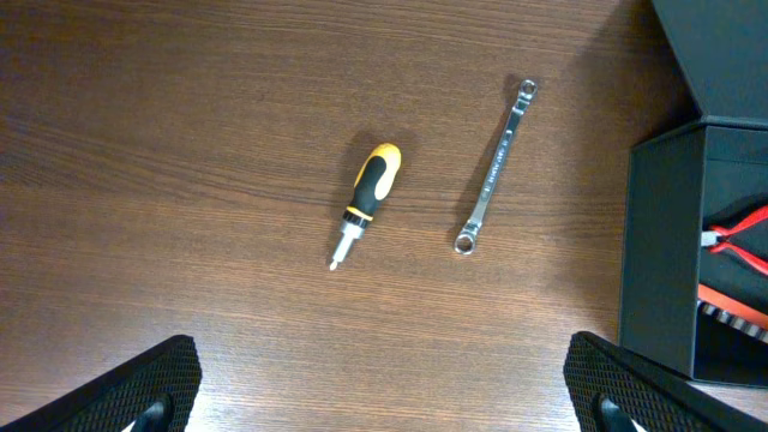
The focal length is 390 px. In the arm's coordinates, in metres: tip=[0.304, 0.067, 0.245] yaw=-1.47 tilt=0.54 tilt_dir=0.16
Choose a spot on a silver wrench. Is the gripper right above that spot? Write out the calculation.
Silver wrench: pixel (465, 244)
Where the gripper would land: (393, 278)
Error right in the image ~ 0.064 m
Error up in the image ~ 0.031 m
Image right, in the arm's axes = (cos(yaw), sin(yaw)) = (cos(-1.47), sin(-1.47)) = (0.101, -0.995)
Image up, in the arm's axes = (-sin(yaw), cos(yaw)) = (0.995, 0.101)
Move = error right * image right + error up * image up = 0.064 * (0.101, -0.995) + 0.031 * (0.995, 0.101) = (0.037, -0.061) m
Goal = tip + move = (0.304, 0.067) + (0.037, -0.061) = (0.341, 0.006) m
Length of the move = sqrt(0.037**2 + (-0.061)**2) = 0.071 m
Lined up (within 0.02 m)? 0.071 >= 0.02, so no
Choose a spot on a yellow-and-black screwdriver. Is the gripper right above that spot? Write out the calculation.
Yellow-and-black screwdriver: pixel (379, 168)
Where the gripper would land: (393, 278)
Error right in the image ~ -0.011 m
Error up in the image ~ 0.093 m
Image right, in the arm's axes = (cos(yaw), sin(yaw)) = (cos(-1.47), sin(-1.47)) = (0.101, -0.995)
Image up, in the arm's axes = (-sin(yaw), cos(yaw)) = (0.995, 0.101)
Move = error right * image right + error up * image up = -0.011 * (0.101, -0.995) + 0.093 * (0.995, 0.101) = (0.091, 0.020) m
Goal = tip + move = (0.304, 0.067) + (0.091, 0.020) = (0.395, 0.087) m
Length of the move = sqrt(0.091**2 + 0.020**2) = 0.093 m
Lined up (within 0.02 m)? 0.093 >= 0.02, so no
